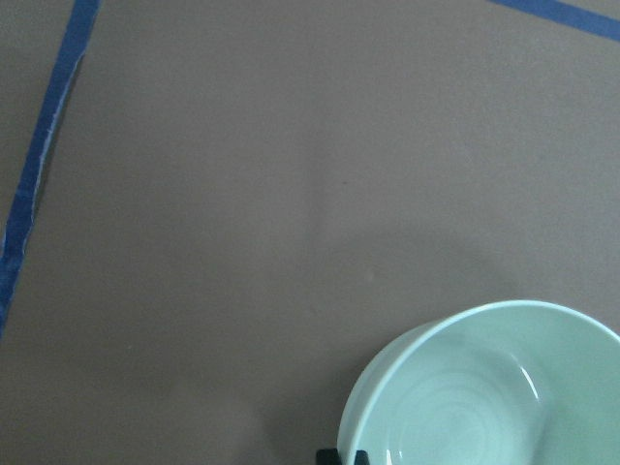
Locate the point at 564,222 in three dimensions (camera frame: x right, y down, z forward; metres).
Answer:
(0.111, -0.006, 0.197)

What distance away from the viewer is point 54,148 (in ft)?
0.586

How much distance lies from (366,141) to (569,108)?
0.306ft

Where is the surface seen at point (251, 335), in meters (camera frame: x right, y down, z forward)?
(-0.024, 0.041, 0.182)

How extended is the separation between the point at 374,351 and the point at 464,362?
3.9 cm

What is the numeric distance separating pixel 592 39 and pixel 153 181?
0.667ft

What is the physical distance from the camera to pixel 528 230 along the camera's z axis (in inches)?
7.69

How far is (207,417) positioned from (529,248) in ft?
0.498

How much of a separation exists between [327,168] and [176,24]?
0.281 feet

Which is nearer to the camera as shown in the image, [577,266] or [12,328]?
[12,328]

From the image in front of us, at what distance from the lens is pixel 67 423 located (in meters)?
0.174

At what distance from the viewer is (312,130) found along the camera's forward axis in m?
0.188

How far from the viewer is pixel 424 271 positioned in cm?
19.0

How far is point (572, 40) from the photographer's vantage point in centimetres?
20.2

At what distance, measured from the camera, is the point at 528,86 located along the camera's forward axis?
199 mm

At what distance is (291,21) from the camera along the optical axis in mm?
190

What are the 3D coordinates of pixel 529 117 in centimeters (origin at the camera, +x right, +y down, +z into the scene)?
(9.6, -5.2, 19.8)

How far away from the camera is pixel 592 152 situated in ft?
0.656

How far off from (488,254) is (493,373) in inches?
2.00
